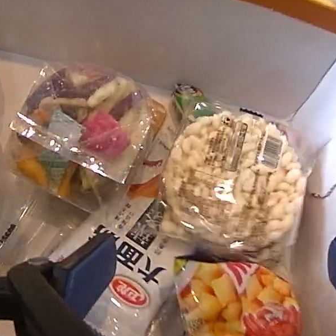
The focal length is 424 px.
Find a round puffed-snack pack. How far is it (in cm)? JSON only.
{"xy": [236, 180], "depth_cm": 23.3}
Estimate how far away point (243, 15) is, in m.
0.236
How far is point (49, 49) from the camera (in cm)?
26.6
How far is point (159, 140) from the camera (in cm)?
26.1
